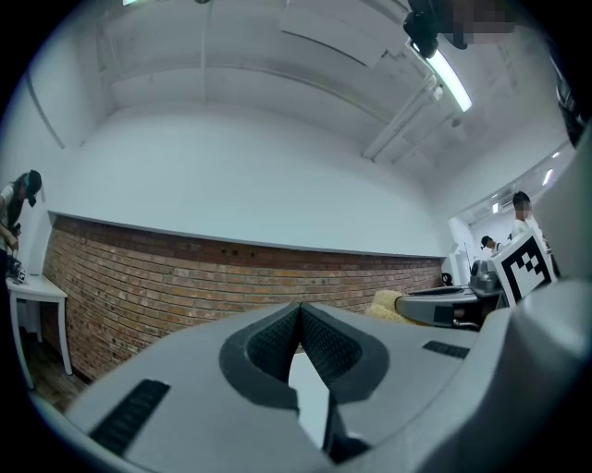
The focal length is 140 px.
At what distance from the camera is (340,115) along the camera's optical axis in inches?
54.91

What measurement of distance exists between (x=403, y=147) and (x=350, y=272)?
217.6 centimetres

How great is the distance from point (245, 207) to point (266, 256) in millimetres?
358

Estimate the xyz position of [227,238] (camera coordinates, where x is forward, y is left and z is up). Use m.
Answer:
(0.774, 0.416, -0.021)

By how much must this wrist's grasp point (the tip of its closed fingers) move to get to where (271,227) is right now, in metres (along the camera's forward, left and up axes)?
(0.764, 0.173, 0.102)

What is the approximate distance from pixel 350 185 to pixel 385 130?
3.141 ft

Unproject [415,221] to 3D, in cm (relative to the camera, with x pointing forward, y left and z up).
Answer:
(158.7, -162.8, 19.4)

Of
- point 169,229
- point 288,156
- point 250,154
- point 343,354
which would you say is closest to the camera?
point 343,354

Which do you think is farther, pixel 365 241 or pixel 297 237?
pixel 365 241

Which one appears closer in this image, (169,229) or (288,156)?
(169,229)

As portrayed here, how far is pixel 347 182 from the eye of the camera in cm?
129.5

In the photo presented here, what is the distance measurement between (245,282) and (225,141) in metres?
1.144

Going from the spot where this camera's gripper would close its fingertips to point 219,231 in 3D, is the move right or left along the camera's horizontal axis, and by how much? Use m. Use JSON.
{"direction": "left", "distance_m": 0.465}

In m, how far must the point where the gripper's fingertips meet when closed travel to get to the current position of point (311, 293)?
0.922

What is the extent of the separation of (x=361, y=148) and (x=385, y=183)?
0.620m

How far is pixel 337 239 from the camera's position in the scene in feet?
3.342

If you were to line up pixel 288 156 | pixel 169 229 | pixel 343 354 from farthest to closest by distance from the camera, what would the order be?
pixel 288 156, pixel 169 229, pixel 343 354

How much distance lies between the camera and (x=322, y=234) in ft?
3.244

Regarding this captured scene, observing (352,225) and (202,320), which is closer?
(202,320)

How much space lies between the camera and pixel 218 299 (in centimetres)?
74.7

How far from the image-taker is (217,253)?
83.8 cm

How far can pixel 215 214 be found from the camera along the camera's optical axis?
77.9cm

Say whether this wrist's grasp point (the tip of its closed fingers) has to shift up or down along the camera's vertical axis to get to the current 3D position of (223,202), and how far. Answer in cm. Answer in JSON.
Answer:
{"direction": "up", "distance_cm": 26.2}

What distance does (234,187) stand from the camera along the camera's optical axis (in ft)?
2.881

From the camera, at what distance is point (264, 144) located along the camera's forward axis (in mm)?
1105

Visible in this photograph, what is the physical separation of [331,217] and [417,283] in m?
1.503

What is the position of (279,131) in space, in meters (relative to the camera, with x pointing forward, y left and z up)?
(1.238, 0.183, 1.069)
